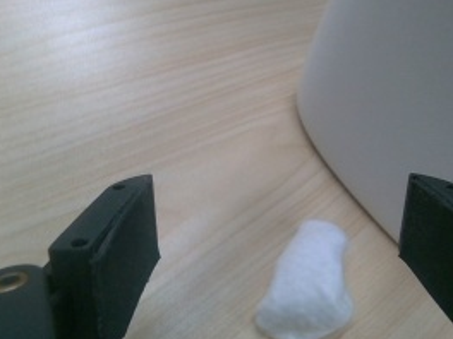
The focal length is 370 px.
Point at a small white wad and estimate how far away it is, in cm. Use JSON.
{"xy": [308, 283], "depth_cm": 12.8}
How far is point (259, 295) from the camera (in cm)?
14.5
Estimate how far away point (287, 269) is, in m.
0.135
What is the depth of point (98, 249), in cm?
6.9
